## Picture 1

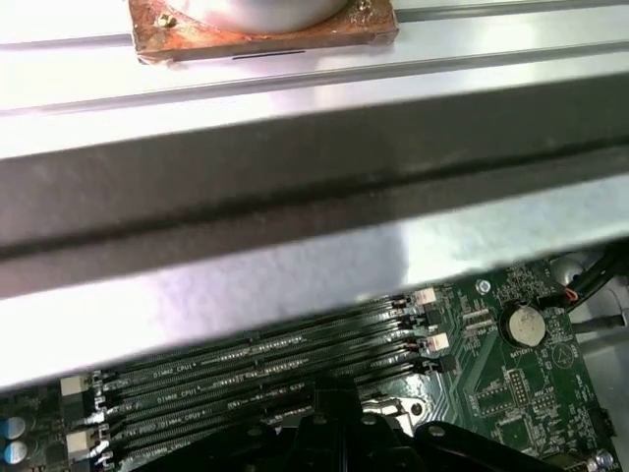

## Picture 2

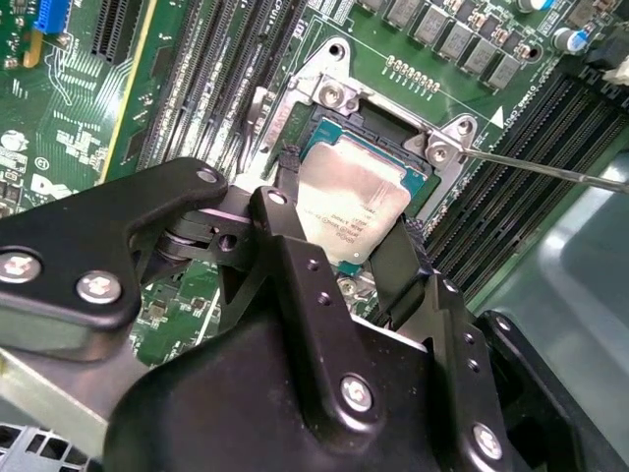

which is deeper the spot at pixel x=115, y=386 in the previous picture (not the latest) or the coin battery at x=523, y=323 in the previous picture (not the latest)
coin battery at x=523, y=323 in the previous picture (not the latest)
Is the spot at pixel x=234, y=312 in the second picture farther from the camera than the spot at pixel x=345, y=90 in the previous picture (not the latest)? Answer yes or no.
no
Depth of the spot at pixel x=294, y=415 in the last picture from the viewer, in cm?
6
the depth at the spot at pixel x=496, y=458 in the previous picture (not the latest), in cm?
8
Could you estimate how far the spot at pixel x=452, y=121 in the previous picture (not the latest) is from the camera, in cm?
4
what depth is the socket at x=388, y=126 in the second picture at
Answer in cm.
15
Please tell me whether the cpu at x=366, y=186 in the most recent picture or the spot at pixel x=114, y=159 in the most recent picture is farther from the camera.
cpu at x=366, y=186 in the most recent picture
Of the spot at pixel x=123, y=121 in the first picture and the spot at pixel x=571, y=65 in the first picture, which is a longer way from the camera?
spot at pixel x=571, y=65 in the first picture
